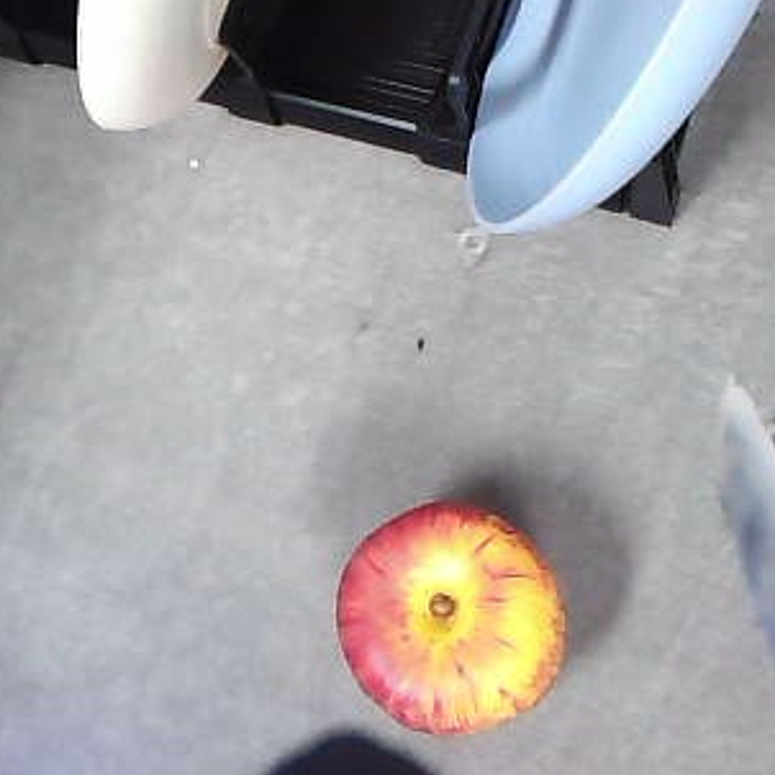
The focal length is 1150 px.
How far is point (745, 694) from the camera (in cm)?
38.0
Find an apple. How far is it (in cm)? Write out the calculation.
Pixel: (450, 599)
Opposite edges: (340, 618), (563, 618)
Span in the image = 563 − 340 = 223 px
Real span ≈ 6.9 cm
Depth = focal length × real span / span in the image = 1150 × 6.9 / 223 = 35.6 cm
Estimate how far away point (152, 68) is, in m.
0.364
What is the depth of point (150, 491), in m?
0.459
